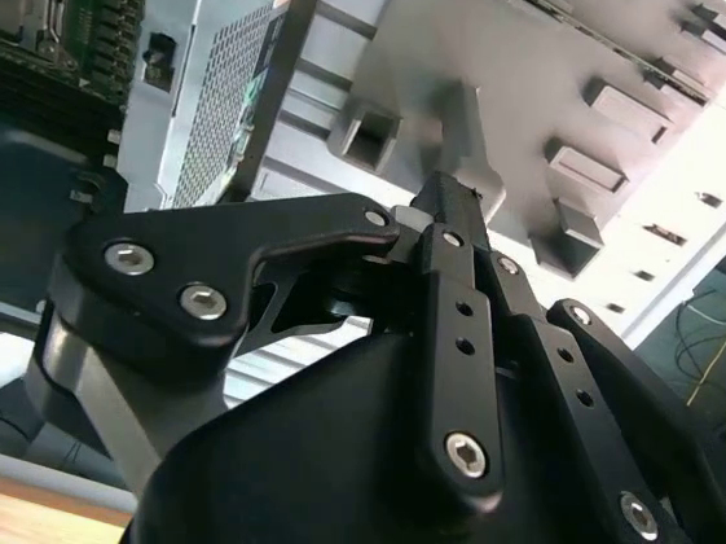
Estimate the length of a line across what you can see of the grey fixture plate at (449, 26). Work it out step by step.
True size ≈ 21.3 cm
Edges: (391, 2), (676, 139)
Size in the image = √((676 − 391)² + (139 − 2)²) = 316 px
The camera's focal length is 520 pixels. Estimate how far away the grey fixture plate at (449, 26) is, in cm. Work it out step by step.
Depth = focal length × true size ÷ size in the image = 520 × 21.3 ÷ 316 = 35.1 cm
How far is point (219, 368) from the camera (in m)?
0.075
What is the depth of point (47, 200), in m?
0.322
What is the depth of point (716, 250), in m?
0.409
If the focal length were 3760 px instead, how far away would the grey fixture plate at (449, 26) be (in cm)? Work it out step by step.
Depth = focal length × true size ÷ size in the image = 3760 × 21.3 ÷ 316 = 253.4 cm
